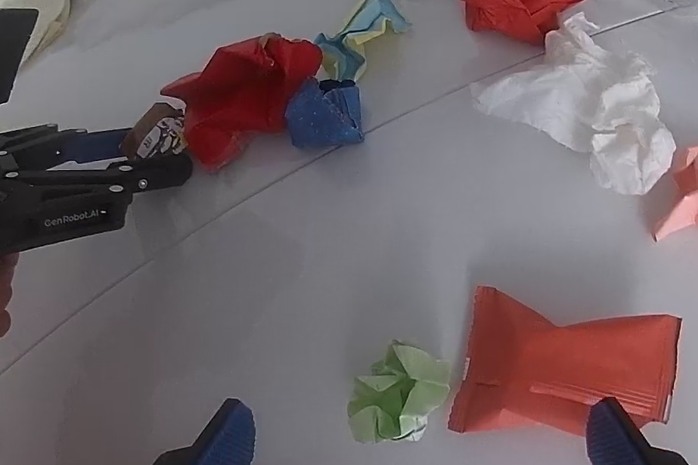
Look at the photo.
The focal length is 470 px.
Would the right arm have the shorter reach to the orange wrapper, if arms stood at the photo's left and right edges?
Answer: yes
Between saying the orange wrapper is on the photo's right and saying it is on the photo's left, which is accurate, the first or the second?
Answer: the first
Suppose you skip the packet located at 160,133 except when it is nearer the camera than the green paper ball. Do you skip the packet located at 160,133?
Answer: yes
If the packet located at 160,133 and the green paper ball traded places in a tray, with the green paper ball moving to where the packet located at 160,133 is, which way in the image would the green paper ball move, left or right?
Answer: left
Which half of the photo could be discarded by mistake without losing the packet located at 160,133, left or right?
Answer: right
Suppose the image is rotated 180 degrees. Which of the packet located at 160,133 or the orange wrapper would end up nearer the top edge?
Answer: the orange wrapper
